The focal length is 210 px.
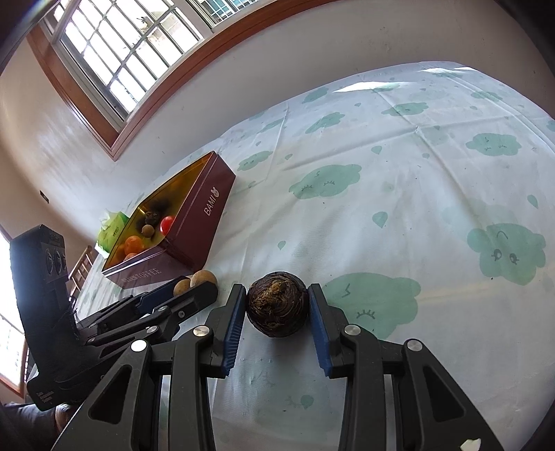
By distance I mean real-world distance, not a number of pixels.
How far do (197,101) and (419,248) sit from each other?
74.8 centimetres

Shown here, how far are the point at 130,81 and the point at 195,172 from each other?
3.236 ft

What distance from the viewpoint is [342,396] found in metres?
0.081

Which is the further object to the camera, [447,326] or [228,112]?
[228,112]

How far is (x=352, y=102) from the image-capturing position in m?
0.281

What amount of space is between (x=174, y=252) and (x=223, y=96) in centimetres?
59.8

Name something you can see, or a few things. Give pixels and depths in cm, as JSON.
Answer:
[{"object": "tablecloth", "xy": [416, 156], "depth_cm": 14.9}, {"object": "green tissue pack", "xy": [113, 228], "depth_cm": 49.0}]

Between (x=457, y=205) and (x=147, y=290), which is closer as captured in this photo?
(x=457, y=205)

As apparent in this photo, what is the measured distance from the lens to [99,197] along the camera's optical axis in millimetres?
1116

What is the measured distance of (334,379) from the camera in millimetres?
89

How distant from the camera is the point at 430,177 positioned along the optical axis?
129 millimetres

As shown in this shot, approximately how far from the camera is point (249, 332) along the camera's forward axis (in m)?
0.132

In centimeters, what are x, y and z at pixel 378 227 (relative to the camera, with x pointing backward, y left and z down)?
(-13.1, -6.8, -0.6)

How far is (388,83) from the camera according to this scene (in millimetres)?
273

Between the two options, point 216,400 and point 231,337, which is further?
point 216,400

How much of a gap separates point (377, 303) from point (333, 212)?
0.264ft

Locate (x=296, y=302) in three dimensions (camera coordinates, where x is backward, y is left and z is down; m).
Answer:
(-0.106, -0.010, 0.034)

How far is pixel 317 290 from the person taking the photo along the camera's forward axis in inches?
4.31
